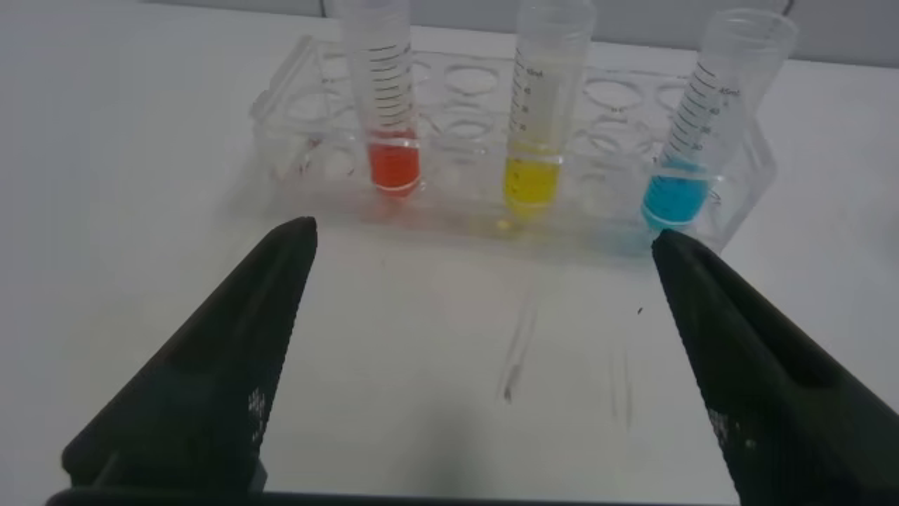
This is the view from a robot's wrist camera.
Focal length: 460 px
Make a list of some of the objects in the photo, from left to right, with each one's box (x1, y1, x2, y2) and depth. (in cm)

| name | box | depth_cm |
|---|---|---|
| tube with red liquid | [336, 0, 420, 197] | 18.3 |
| tube with yellow liquid | [504, 0, 596, 218] | 17.4 |
| tube with blue liquid | [642, 8, 798, 229] | 16.6 |

